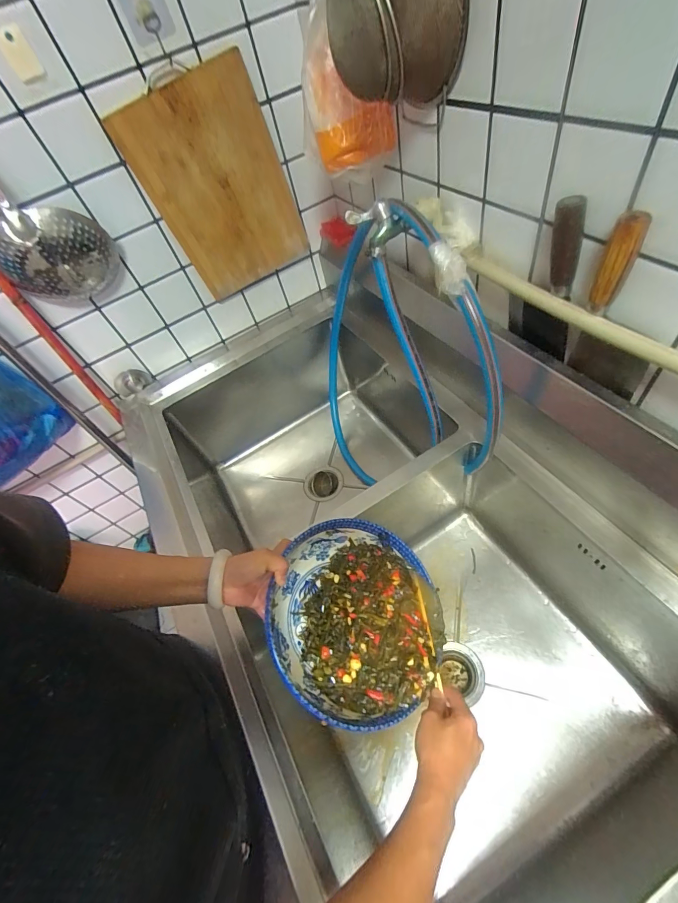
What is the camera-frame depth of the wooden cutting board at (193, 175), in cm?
77.8
